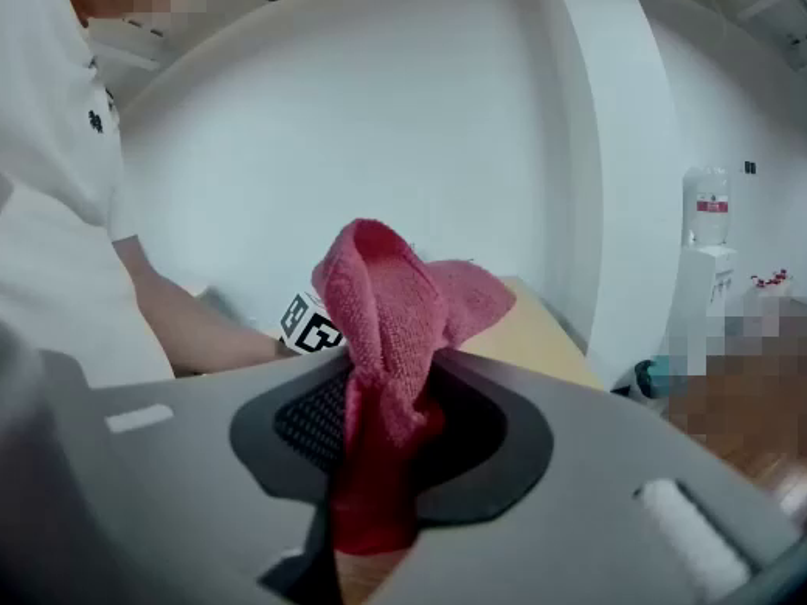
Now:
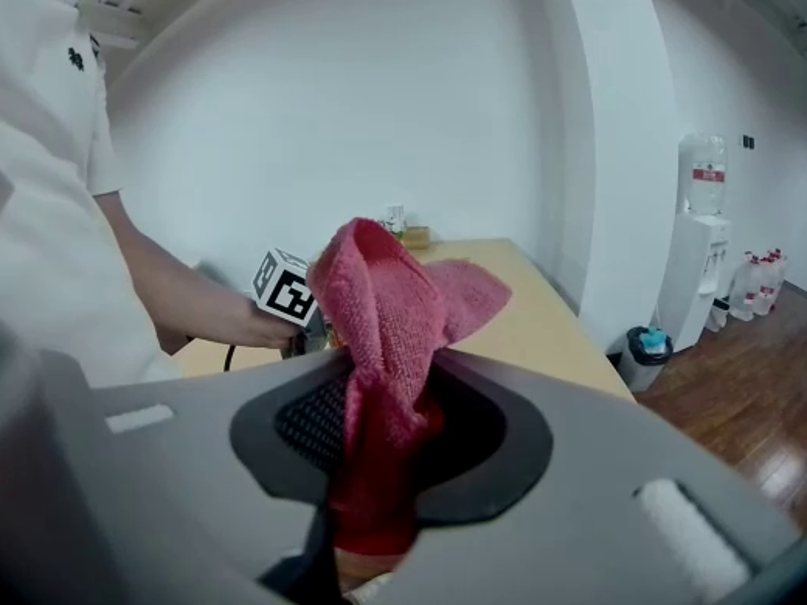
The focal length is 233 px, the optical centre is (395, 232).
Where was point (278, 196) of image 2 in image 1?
[290, 228]
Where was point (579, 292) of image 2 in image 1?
[587, 329]
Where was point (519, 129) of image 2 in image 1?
[527, 169]
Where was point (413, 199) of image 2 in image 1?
[424, 236]
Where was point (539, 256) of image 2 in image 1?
[547, 293]
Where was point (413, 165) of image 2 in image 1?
[424, 203]
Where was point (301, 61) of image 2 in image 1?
[318, 98]
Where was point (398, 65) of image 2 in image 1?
[411, 106]
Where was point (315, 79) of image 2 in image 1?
[331, 117]
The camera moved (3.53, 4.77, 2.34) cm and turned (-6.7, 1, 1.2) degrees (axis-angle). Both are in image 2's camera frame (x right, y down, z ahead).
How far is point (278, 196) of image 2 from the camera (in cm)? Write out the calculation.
In image 1: (290, 228)
Lens distortion: small
Corrected for the turn = (290, 228) rotated by (6.7, -1, -1.2) degrees = (284, 203)
Shift in y = 203 − 196 = 7 px, too small to triangulate
Depth ≈ 130.9 cm
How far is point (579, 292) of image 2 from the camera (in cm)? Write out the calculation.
In image 1: (587, 329)
Lens distortion: too large to triangulate
Depth ≈ 93.5 cm
